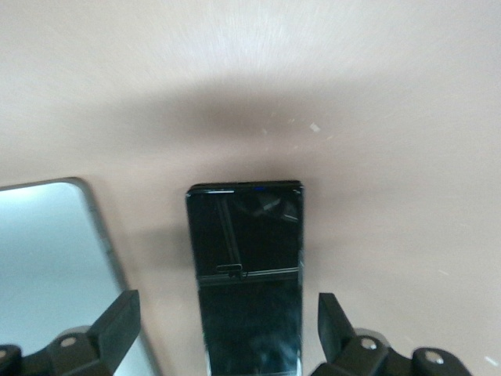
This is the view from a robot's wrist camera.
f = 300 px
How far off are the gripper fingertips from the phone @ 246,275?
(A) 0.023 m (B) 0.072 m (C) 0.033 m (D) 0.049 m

C

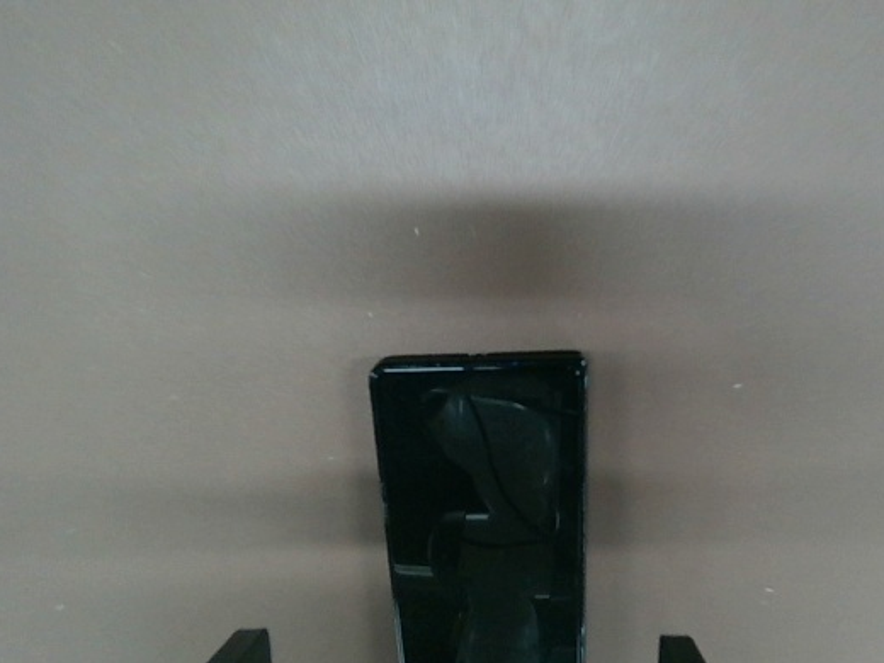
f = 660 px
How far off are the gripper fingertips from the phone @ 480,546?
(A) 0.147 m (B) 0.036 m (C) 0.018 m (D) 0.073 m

D

